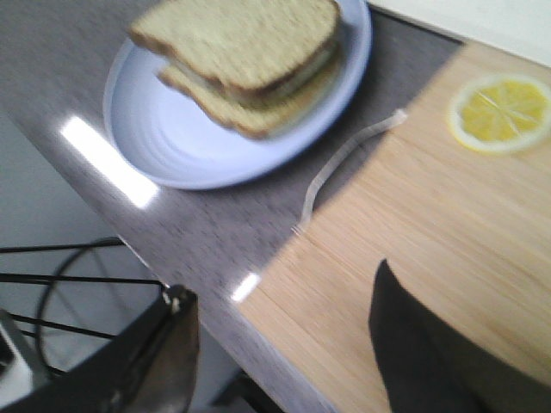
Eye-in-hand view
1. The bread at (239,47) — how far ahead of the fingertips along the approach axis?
22.0 centimeters.
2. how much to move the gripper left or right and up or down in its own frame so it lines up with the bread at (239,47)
Left by 2.8 centimeters and up by 6.4 centimeters.
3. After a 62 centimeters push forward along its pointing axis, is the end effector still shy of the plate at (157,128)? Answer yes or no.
No.
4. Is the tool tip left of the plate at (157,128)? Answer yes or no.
No.
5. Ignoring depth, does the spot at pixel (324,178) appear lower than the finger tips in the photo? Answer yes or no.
No.
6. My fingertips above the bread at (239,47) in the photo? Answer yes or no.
No.
